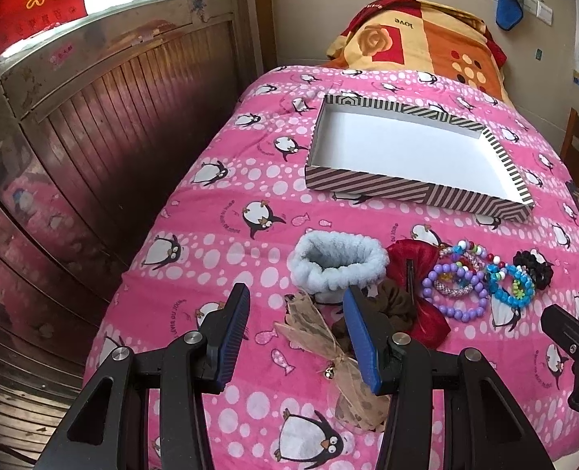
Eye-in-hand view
depth of the surface at (504,213)
a. 247 mm
b. 414 mm
a.

Estimate, in the real 3D scene, the distance from the surface at (204,315) to the surface at (336,169).
a. 128 mm
b. 80 mm
c. 203 mm
c.

Identify the one closer to the camera: the surface at (336,169) or the surface at (383,124).
a. the surface at (336,169)
b. the surface at (383,124)
a.

The surface at (318,45) — depth?
a. 238 mm
b. 492 mm
c. 342 mm
d. 707 mm
d.

